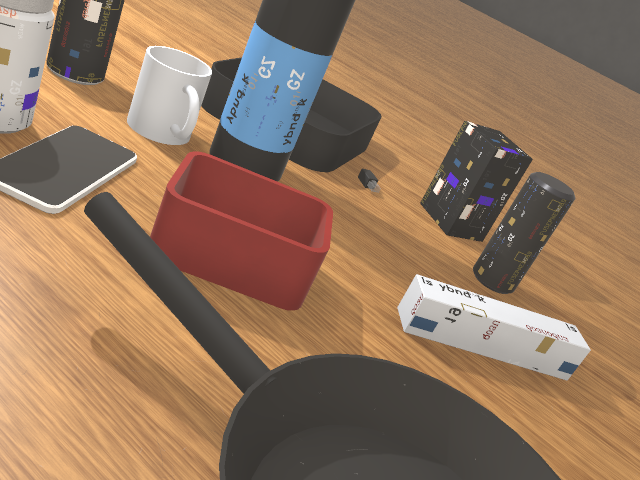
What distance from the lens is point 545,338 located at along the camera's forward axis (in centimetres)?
61.3

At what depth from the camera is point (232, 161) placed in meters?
0.726

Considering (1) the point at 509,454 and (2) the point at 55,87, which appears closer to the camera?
(1) the point at 509,454

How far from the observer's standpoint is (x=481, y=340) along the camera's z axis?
2.001ft

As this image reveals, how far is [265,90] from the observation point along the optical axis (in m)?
0.686

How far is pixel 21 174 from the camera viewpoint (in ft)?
1.816

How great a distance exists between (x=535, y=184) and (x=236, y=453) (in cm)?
46.0

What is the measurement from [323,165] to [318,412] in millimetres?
440

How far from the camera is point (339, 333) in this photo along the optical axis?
1.831 feet

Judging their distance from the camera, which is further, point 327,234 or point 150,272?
point 327,234

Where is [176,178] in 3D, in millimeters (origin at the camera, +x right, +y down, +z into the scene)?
(-116, -50, 540)

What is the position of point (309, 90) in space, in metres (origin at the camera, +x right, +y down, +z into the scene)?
(-0.011, -0.157, 0.700)

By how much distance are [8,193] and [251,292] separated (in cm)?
21.0

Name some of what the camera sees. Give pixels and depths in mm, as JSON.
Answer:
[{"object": "mug", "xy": [168, 95], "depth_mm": 700}]

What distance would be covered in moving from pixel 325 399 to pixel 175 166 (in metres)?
0.343

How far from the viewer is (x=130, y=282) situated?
1.657 ft

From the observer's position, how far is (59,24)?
2.430 ft
